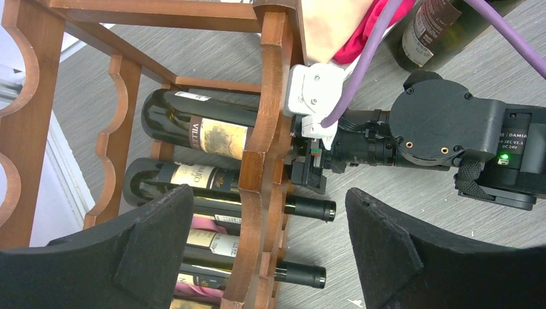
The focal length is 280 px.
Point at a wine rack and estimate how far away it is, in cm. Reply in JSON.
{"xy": [37, 19], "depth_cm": 20.9}
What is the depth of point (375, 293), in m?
0.104
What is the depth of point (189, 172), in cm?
37.8
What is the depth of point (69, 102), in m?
0.506
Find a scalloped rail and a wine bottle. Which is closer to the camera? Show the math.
Scalloped rail: pixel (114, 136), depth: about 32.0 cm
Wine bottle: pixel (154, 176), depth: about 38.0 cm
Depths: 32.0 < 38.0
Closer: scalloped rail
